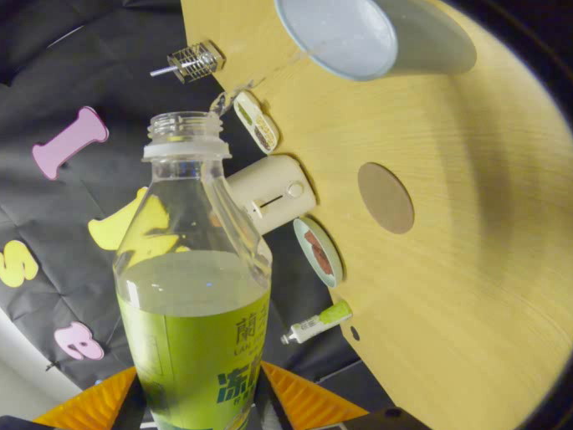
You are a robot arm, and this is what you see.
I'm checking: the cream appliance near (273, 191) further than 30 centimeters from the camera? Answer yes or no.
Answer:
Yes.
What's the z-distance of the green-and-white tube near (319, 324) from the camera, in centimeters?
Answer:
64.0
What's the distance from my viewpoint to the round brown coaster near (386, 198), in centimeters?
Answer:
37.6
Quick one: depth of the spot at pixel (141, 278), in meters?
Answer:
0.070
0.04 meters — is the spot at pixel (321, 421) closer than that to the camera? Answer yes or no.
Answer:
No.
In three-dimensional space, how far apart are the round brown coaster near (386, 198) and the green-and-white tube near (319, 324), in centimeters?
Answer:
43.5
